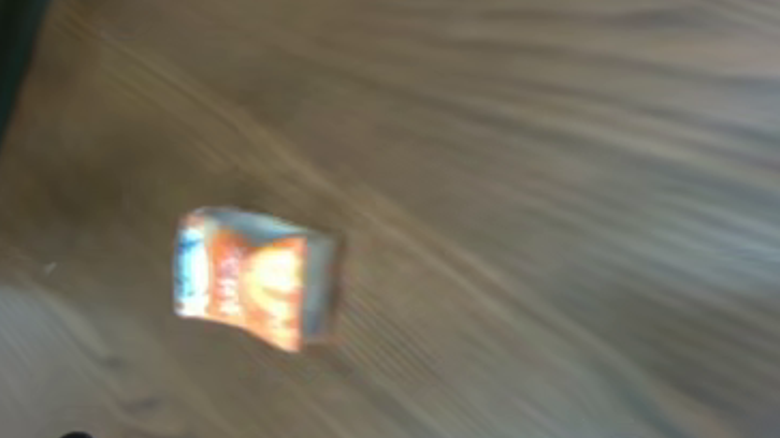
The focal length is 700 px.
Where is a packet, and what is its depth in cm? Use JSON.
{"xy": [254, 263], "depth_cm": 30.7}
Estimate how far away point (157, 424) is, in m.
0.379
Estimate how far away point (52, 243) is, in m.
0.438
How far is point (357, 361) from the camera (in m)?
0.312
